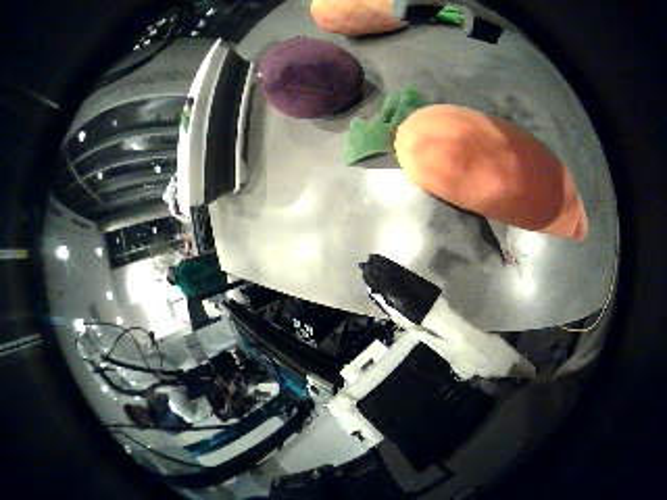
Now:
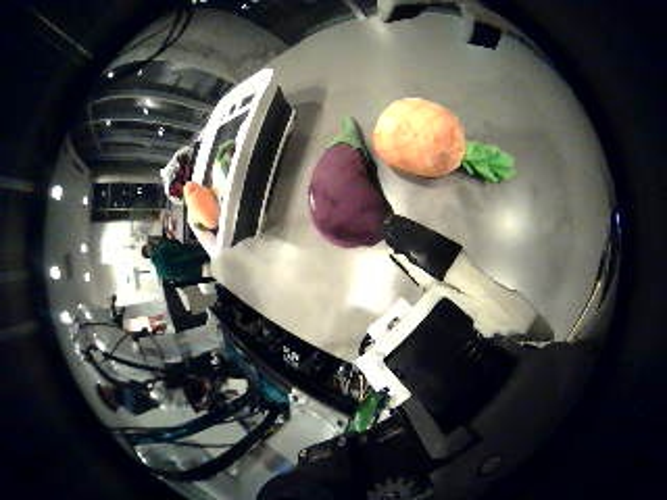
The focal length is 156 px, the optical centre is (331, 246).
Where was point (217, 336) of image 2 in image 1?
[232, 330]
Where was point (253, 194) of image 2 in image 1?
[222, 139]
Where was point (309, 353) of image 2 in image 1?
[331, 326]
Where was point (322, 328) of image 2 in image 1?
[329, 273]
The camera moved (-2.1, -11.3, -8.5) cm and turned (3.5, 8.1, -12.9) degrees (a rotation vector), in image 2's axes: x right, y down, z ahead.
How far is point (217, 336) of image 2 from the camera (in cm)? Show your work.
Match in image 1: (232, 330)
Lens distortion: too large to triangulate
Depth ≈ 42.8 cm
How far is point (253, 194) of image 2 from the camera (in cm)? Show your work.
Match in image 1: (222, 139)
Lens distortion: too large to triangulate
Depth ≈ 26.8 cm
